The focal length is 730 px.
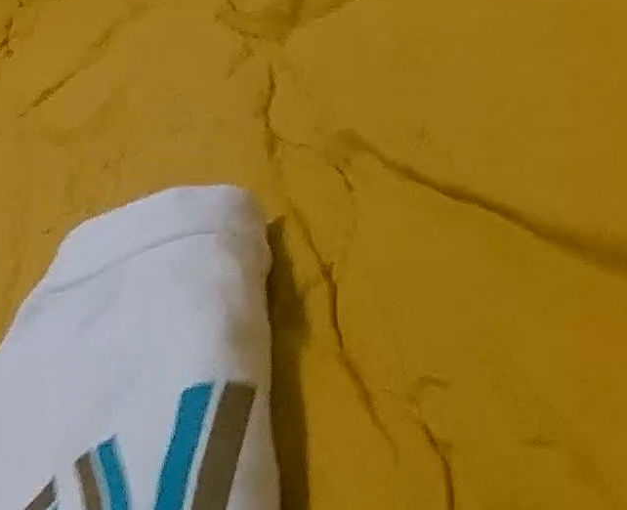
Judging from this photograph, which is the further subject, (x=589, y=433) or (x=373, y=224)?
(x=373, y=224)

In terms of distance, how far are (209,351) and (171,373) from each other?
0.01 metres

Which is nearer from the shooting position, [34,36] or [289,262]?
[289,262]

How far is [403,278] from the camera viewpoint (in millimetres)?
203

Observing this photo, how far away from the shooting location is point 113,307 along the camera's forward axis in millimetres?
236

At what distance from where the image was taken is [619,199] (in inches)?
6.53

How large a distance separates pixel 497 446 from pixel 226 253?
0.11 metres

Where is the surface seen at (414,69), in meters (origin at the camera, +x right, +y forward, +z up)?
(0.036, 0.245, 0.064)

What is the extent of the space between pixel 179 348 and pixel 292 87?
0.450ft

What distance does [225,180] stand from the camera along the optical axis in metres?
0.29

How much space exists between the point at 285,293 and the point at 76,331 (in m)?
0.07

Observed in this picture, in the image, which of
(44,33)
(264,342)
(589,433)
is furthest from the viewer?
(44,33)

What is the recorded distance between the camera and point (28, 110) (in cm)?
58.7

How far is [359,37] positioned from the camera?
281 mm

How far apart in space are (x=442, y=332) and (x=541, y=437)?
4.2cm

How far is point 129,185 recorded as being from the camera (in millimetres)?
351

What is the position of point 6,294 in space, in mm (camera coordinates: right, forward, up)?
(-171, 383, -19)

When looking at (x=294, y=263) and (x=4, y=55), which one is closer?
(x=294, y=263)

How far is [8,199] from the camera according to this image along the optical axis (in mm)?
479

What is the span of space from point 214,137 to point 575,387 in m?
0.21

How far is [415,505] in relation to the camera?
6.34 inches

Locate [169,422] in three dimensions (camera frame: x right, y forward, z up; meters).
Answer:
(-0.038, 0.188, -0.044)

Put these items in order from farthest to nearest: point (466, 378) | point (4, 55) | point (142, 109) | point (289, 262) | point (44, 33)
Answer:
point (4, 55) → point (44, 33) → point (142, 109) → point (289, 262) → point (466, 378)
